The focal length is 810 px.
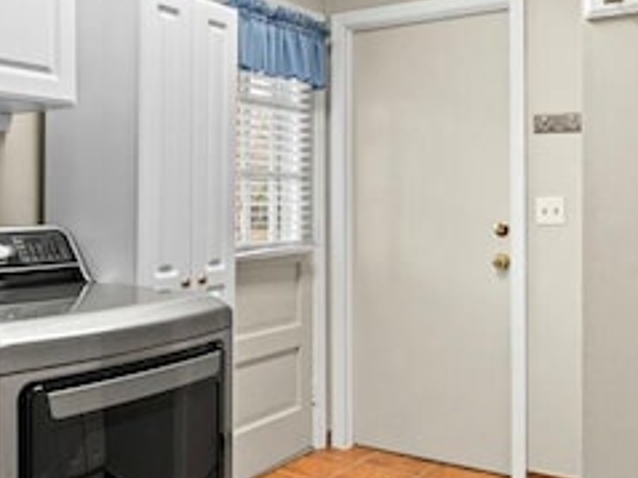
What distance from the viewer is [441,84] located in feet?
12.6

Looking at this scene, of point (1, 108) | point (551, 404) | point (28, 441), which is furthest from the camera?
point (551, 404)

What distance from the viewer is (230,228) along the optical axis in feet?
9.24

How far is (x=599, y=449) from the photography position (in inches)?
88.5

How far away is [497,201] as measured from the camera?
372cm

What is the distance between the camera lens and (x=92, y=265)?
97.6 inches

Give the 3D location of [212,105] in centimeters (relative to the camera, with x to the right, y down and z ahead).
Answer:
(-37, -46, 272)

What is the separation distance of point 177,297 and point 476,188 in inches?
83.0

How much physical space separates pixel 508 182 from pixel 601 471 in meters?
1.69

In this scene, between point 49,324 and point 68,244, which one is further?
point 68,244

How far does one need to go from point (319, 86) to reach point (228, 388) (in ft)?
7.21

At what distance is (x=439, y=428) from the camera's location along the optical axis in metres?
3.93

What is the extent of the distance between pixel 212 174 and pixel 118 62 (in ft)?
1.66

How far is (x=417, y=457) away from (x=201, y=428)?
7.22ft

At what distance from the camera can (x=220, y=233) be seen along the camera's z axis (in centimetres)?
277

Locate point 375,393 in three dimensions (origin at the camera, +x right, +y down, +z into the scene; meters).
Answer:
(0.27, 0.76, 4.10)

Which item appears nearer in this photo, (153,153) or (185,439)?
(185,439)

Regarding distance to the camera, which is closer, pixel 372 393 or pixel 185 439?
pixel 185 439

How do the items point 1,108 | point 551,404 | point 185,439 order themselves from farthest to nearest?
point 551,404, point 1,108, point 185,439

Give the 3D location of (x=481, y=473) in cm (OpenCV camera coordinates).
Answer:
(73, 106, 381)

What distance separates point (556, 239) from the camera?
3542mm

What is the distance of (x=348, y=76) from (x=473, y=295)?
124 centimetres

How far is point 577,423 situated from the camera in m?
3.53
